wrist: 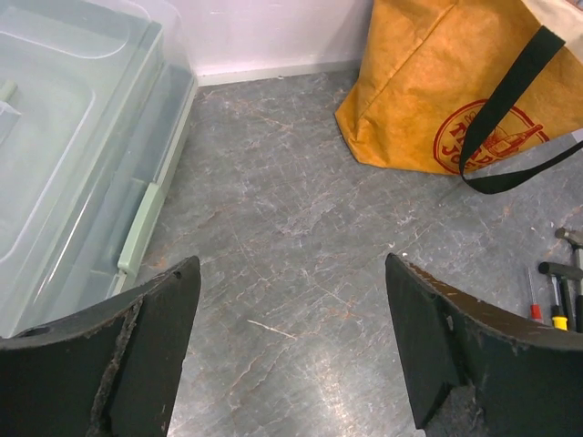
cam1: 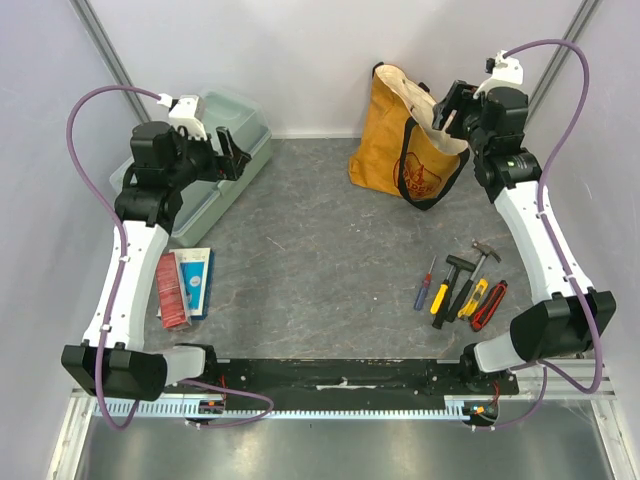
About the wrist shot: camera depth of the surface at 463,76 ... 505 millimeters
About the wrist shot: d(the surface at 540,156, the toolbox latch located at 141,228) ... 739 millimeters
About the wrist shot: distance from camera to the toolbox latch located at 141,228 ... 336 millimeters
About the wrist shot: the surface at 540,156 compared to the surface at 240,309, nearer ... the surface at 240,309
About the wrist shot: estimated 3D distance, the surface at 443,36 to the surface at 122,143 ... 444 millimeters
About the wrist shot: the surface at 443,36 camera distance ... 495 millimeters
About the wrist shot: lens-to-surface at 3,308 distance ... 225 millimeters
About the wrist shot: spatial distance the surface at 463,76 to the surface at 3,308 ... 571 millimeters
